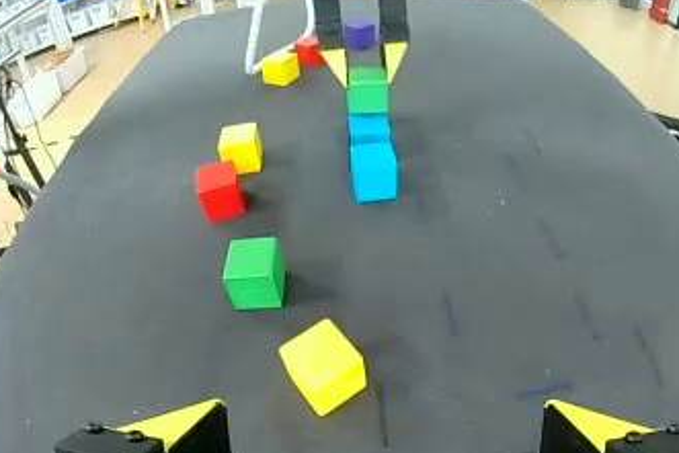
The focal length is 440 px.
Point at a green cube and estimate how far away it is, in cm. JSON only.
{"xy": [253, 265], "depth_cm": 23.2}
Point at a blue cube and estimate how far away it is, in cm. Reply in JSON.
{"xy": [372, 158], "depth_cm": 30.0}
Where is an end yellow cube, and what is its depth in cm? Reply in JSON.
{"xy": [280, 70], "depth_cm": 43.4}
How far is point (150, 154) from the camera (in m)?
0.365
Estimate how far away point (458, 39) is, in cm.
53.7
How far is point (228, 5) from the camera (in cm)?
296.9
